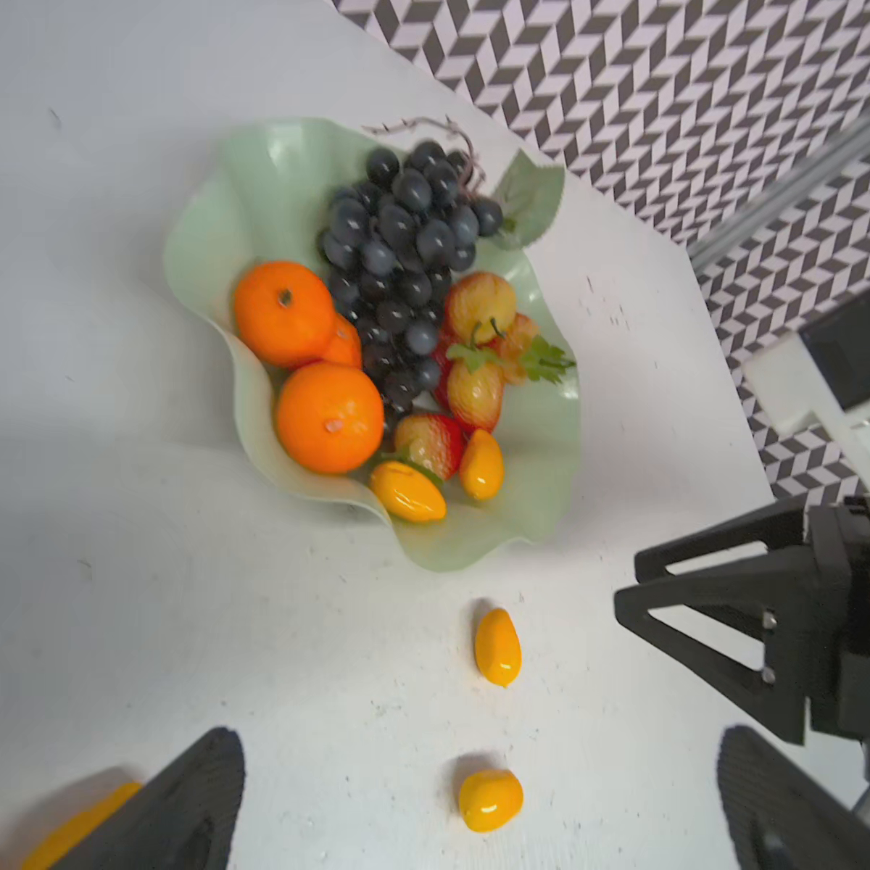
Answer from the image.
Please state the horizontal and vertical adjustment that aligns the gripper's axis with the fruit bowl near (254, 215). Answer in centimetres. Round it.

left: 9, up: 8

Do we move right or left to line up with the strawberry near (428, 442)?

left

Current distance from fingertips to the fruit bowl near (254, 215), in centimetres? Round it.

22

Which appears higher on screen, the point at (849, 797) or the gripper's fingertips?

the gripper's fingertips

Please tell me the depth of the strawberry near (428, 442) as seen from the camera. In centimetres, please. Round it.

26

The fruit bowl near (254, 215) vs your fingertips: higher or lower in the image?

higher

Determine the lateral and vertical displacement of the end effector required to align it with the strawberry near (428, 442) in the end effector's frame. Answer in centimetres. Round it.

left: 1, down: 2

